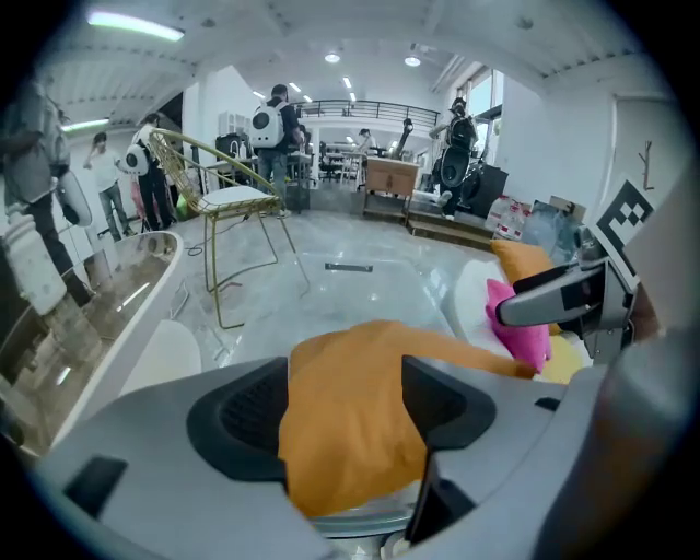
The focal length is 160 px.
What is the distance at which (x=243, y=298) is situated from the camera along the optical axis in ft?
2.543

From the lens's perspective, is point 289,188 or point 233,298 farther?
point 289,188

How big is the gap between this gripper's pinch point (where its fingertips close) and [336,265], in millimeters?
486

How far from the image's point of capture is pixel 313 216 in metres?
2.176

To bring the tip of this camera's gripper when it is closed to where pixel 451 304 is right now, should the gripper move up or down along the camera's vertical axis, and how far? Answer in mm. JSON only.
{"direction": "down", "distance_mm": 50}

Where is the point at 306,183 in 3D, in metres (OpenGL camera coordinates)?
(-0.627, 1.389, -2.319)

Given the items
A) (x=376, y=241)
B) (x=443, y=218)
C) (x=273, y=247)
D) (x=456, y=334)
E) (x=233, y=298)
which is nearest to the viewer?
(x=456, y=334)

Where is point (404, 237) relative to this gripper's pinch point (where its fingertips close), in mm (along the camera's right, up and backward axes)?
(603, 445, -1620)

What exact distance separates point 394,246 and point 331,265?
1.044 metres

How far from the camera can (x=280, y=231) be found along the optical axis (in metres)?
1.611

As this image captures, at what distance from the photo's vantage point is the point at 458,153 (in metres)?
1.561

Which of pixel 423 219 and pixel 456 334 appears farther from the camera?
pixel 423 219

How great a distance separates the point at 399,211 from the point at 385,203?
24.3cm

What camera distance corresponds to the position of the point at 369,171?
1777 millimetres

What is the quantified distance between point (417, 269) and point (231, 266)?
52.58 inches

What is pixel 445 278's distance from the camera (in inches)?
43.06

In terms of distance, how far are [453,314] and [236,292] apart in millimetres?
1002

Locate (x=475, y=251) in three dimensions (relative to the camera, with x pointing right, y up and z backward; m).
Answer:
(1.499, 0.269, -1.666)

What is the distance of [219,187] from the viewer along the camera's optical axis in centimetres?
250.2

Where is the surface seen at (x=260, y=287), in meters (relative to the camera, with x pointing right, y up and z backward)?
(-0.486, -0.074, -0.864)

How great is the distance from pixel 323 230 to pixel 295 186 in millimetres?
1096

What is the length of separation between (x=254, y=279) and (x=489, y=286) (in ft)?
3.787

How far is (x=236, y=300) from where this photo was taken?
2.483 feet

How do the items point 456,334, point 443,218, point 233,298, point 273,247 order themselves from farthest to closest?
point 443,218
point 273,247
point 233,298
point 456,334

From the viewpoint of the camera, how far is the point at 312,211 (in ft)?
7.832

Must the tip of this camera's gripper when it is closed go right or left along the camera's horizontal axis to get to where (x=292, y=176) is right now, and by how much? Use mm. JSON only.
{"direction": "left", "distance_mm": 807}

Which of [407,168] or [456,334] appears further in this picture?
[407,168]
